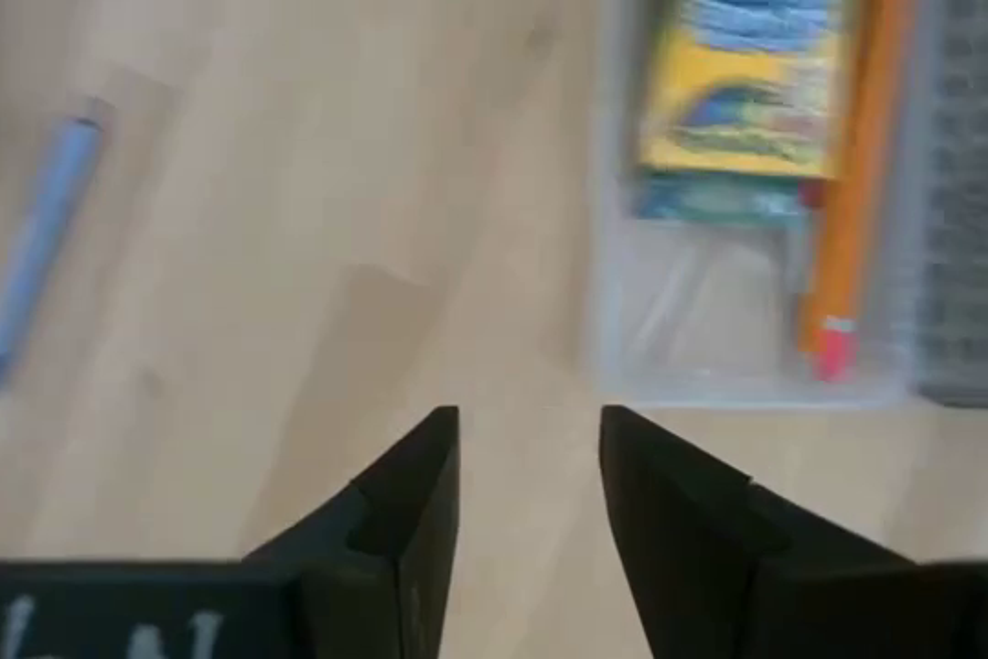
how much to nudge the hand left or right for the orange pencil
Reply in plain English. Answer: For the orange pencil: 14.4 cm to the right.
I'm trying to aim at the grey pen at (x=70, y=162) — tell me the sideways and up/down shift. Reply in plain English. Answer: 18.9 cm to the left and 3.5 cm up.
Would the grey pen remain out ahead of the end effector after it moves 8 cm forward? Return a boolean. Answer: true
